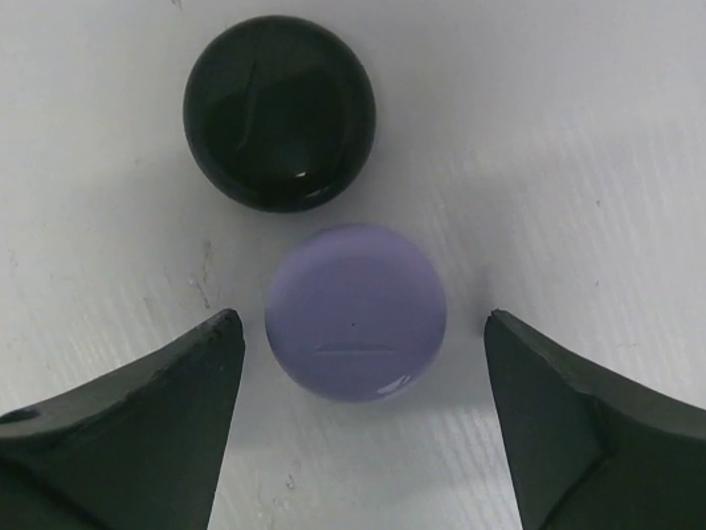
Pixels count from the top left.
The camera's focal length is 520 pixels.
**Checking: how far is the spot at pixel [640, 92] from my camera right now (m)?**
The depth is 0.138 meters.

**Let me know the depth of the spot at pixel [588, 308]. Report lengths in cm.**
Looks like 14.9 centimeters.

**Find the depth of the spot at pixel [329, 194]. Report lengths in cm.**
Maybe 13.5 centimeters.

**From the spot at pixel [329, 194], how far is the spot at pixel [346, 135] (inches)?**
0.6 inches or so.

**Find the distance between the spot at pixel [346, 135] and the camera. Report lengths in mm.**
It's about 127 millimeters away.

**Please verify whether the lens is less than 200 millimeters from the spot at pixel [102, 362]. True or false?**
true

